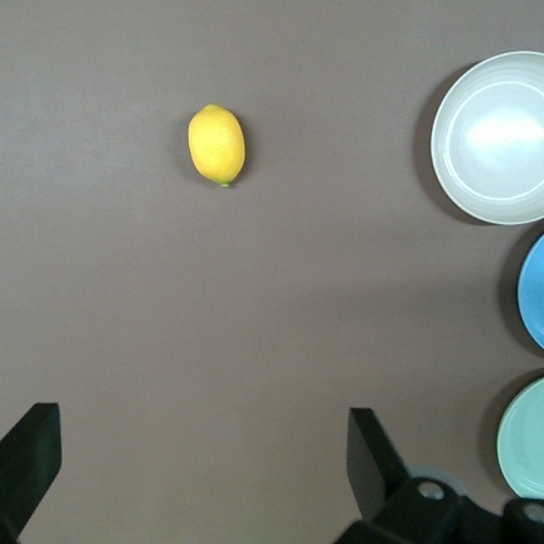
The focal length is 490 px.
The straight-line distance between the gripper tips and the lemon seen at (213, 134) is 41 centimetres.
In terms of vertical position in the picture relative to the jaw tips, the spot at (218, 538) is further down.
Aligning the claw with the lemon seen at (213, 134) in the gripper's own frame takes 1 centimetre left and 15 centimetres up.
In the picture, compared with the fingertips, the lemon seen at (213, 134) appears higher.
